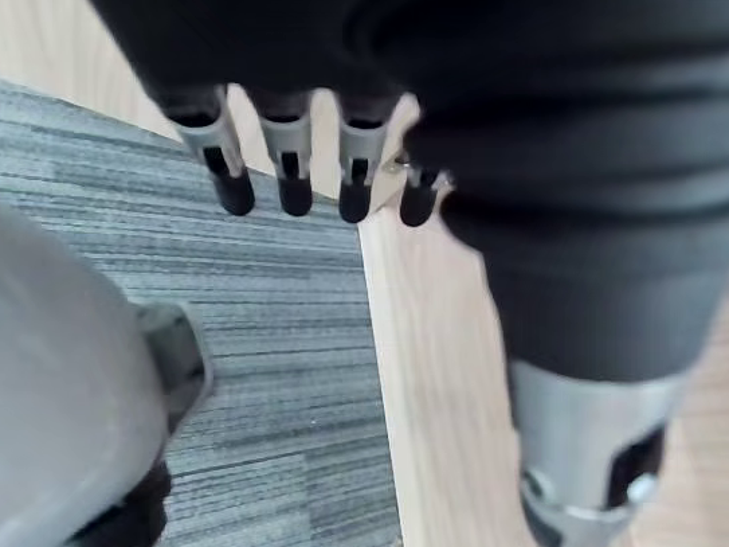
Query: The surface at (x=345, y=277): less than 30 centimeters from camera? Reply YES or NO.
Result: NO
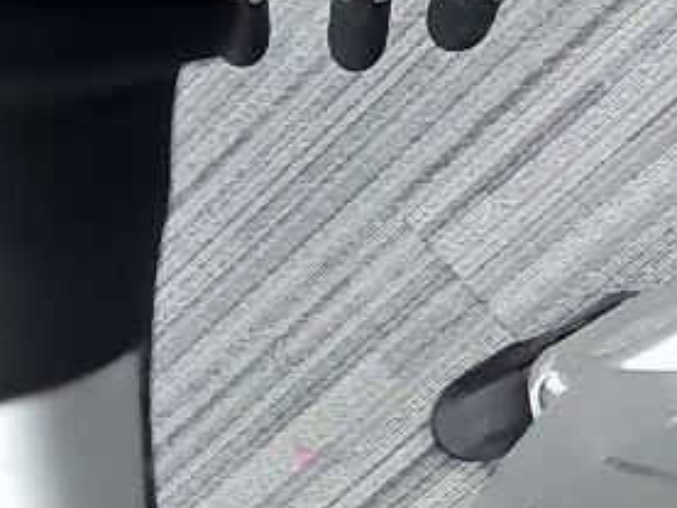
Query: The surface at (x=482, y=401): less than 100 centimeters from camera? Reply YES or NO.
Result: YES
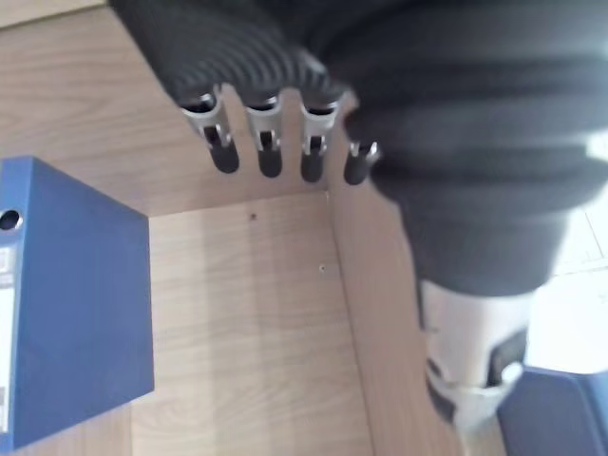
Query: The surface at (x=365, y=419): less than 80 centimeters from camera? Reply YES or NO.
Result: YES
